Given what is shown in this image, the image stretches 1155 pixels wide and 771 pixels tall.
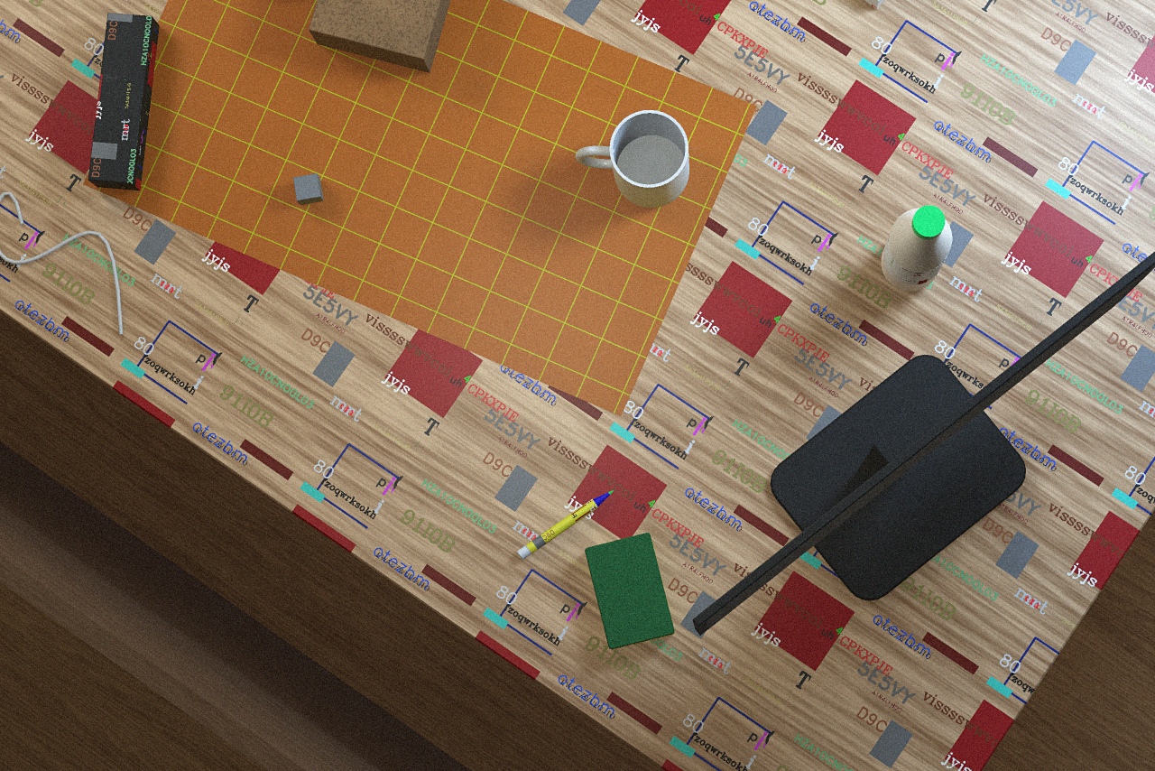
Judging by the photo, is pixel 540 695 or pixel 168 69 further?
pixel 540 695

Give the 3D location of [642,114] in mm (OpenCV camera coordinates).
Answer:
(65, -270, 2568)

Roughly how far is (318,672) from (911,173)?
1153 mm

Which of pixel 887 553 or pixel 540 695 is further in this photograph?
pixel 540 695

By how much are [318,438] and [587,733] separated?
0.943 m

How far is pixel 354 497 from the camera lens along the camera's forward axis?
8.670ft

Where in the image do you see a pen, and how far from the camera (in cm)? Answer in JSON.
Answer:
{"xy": [562, 525], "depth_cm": 261.7}

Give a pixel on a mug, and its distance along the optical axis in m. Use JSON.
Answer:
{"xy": [644, 158], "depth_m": 2.664}

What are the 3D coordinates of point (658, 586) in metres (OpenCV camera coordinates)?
(0.081, 0.201, 2.588)

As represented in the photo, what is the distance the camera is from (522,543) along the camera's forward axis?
262.8 cm

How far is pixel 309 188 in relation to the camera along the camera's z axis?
265.8 cm

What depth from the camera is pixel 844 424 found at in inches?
102.97

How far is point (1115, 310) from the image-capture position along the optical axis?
2.625 metres

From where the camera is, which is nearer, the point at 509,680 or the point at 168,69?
the point at 168,69

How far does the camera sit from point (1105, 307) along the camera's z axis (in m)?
2.277

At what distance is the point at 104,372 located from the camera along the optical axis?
8.766 feet

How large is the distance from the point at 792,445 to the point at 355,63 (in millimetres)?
605

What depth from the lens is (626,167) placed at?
8.741 ft

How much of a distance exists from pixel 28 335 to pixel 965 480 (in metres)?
1.503
